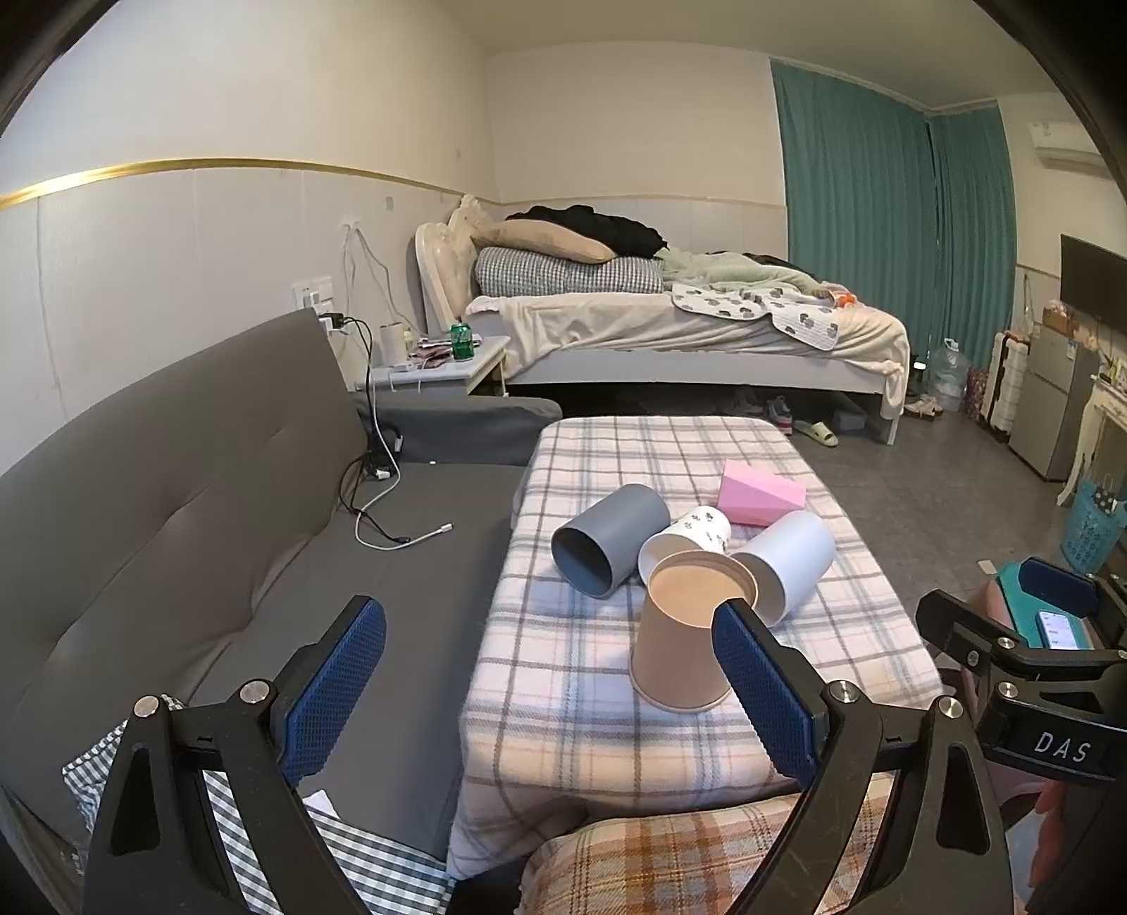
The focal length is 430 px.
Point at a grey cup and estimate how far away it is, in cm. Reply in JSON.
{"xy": [609, 539], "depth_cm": 35.2}
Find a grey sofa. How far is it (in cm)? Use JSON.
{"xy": [211, 535], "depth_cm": 57.8}
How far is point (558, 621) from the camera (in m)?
0.356
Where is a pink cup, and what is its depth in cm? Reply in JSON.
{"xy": [761, 491], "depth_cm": 41.3}
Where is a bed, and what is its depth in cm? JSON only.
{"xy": [676, 331], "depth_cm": 157.2}
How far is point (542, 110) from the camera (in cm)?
229.4
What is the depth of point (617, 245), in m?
1.722
